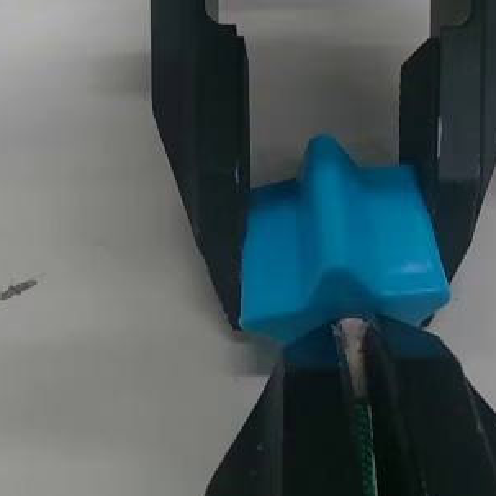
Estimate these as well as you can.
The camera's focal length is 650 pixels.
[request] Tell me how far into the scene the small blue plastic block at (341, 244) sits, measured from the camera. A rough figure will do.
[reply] 0.10 meters
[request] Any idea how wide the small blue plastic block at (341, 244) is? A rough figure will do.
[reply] 0.03 meters
